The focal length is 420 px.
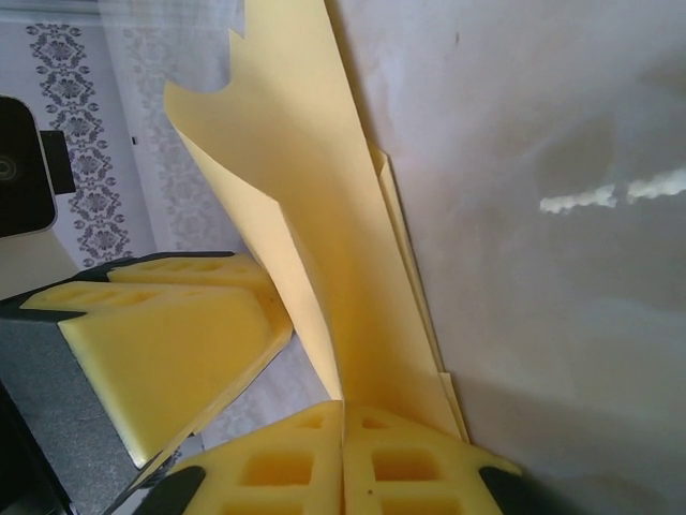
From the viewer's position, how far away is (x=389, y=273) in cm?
8.0

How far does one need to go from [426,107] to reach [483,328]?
0.036 metres

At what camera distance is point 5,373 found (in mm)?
93

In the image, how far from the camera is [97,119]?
62.1 cm

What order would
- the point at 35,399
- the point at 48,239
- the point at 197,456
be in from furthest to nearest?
1. the point at 48,239
2. the point at 35,399
3. the point at 197,456

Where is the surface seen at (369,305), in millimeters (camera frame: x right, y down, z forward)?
(5, 9, 87)

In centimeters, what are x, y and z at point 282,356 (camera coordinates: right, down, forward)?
(-2.4, 3.7, 16.3)

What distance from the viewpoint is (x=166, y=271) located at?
0.118m

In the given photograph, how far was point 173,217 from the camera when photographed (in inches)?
14.12

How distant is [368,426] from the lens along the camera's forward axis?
0.078m

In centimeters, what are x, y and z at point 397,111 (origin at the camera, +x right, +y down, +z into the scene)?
(0.9, -2.6, 7.4)

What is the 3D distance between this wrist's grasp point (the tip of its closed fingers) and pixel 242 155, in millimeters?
65

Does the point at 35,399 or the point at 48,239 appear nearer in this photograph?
the point at 35,399

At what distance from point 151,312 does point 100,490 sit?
38mm

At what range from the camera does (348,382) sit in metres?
0.097

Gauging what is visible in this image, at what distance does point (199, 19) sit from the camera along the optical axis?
16.9cm

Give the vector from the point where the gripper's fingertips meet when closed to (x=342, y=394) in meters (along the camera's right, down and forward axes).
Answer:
(-0.001, -0.006, 0.002)

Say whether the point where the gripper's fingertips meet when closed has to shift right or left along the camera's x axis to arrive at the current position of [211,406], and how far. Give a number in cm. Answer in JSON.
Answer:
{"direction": "left", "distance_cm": 2.9}

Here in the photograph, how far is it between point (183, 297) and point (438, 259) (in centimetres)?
5.7

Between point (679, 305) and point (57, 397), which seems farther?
point (57, 397)

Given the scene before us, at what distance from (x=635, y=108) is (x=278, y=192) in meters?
0.069

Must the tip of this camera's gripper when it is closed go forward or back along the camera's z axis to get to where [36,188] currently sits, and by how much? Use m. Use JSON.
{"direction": "forward", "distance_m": 0.033}

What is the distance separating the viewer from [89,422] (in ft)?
0.275

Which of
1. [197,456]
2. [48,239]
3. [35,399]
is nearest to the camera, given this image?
[197,456]

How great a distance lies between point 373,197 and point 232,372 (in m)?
0.049

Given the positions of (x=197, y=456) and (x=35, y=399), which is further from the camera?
(x=35, y=399)
